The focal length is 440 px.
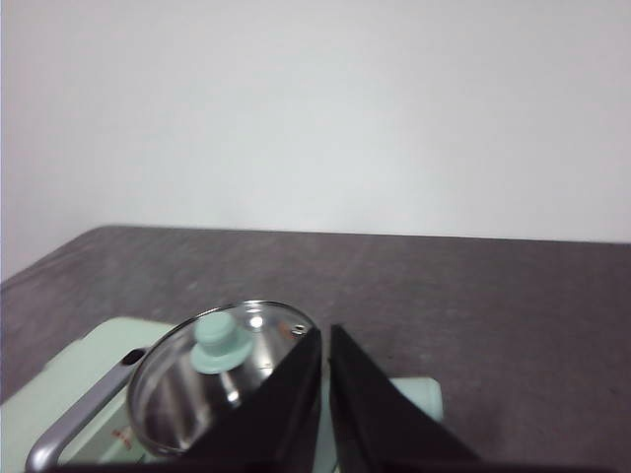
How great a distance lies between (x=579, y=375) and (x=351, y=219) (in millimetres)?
453

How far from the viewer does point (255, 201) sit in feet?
2.896

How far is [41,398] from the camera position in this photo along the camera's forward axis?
440mm

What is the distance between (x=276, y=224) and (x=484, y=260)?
406 mm

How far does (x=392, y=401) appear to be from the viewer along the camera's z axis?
0.082m

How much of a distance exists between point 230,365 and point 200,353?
0.030 meters

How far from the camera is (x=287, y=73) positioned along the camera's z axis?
0.731 m

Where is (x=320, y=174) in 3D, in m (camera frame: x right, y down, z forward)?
(-0.005, -0.109, 0.800)

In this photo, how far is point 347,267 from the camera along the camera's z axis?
0.725 metres

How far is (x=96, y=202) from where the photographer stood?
1.067 meters

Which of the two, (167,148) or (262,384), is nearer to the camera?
(262,384)

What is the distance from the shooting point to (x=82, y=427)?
35.5cm

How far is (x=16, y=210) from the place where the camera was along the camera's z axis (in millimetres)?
1212

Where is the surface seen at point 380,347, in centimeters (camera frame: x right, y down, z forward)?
(7.0, 13.9, 54.9)

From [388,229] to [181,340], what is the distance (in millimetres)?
480

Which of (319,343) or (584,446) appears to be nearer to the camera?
(319,343)

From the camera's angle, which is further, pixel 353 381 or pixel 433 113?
pixel 433 113

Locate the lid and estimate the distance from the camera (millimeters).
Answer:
(222, 370), 331 millimeters
